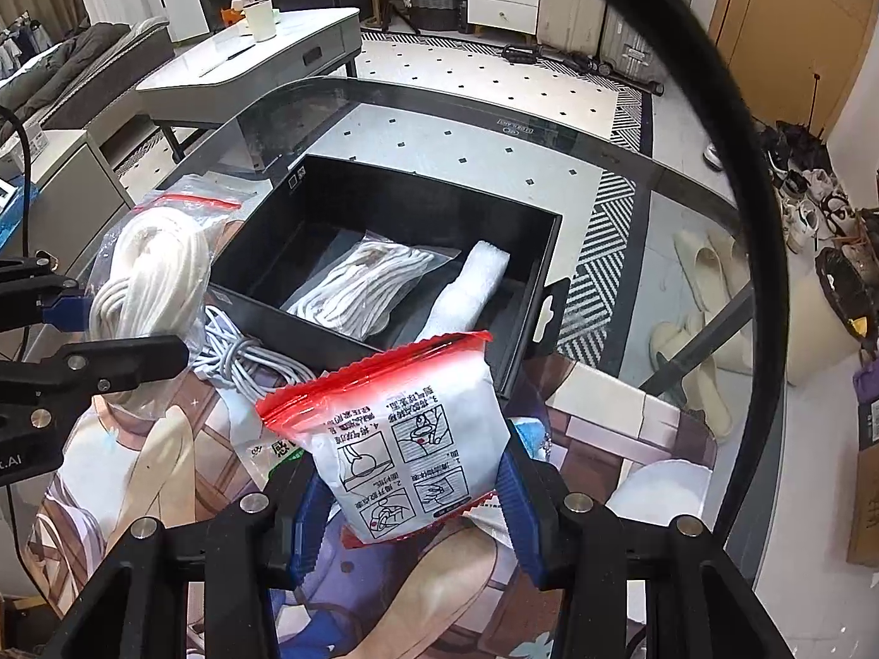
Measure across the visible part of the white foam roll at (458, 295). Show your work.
Physical size ≈ 2.5 cm
Opposite edges: (444, 287), (482, 310)
Size in the image = sqrt((482 - 444)^2 + (310 - 287)^2) = 44 px
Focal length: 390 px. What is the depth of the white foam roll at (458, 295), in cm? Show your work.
Depth = focal length * physical size / size in the image = 390 * 2.5 / 44 = 22.2 cm
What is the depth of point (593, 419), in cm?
22.2
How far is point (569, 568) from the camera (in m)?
0.063
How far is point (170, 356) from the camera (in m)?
0.128
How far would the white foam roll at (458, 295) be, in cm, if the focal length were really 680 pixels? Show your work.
Depth = focal length * physical size / size in the image = 680 * 2.5 / 44 = 38.6 cm
